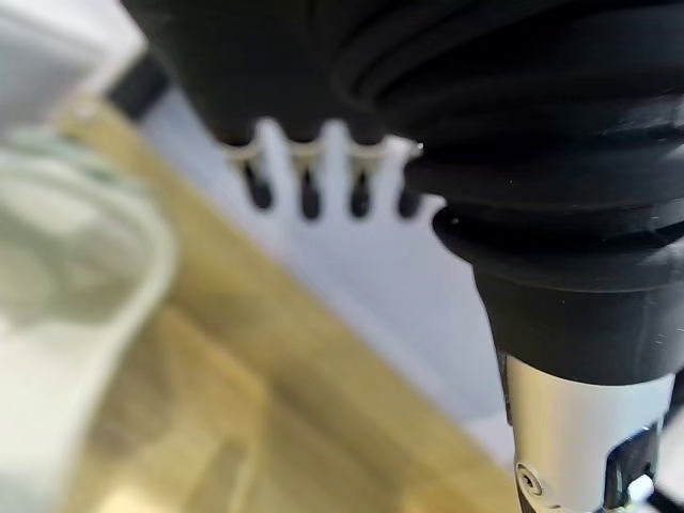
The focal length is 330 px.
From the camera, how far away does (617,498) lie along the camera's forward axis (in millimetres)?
100

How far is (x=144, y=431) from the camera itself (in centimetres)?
19.0

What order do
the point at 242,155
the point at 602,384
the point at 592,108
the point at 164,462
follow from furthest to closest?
the point at 164,462 → the point at 242,155 → the point at 602,384 → the point at 592,108

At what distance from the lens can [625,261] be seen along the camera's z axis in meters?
0.062

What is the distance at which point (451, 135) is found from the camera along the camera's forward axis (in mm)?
69

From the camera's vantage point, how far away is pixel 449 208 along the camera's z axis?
0.086 meters

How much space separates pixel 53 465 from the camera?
0.494ft

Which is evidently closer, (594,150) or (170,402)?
(594,150)

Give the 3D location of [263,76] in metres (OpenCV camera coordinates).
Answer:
(-0.022, -0.052, 0.087)

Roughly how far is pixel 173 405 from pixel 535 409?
20.1 centimetres

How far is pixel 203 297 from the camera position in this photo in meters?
0.239

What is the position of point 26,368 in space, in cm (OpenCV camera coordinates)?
(-16.2, 4.6, 16.7)

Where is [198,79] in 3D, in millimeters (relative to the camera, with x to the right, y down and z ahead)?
(-40, -52, 90)

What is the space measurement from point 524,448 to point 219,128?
0.471 feet

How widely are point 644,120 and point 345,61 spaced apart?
5.5 centimetres

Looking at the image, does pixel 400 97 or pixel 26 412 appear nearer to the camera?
pixel 400 97

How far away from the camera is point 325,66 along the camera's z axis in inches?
3.09

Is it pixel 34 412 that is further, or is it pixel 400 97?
pixel 34 412

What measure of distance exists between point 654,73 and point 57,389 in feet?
0.796

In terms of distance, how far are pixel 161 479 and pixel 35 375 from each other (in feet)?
0.273

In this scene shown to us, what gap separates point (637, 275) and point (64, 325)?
251mm

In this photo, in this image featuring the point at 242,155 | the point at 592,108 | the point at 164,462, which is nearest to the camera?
the point at 592,108

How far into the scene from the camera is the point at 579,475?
102mm
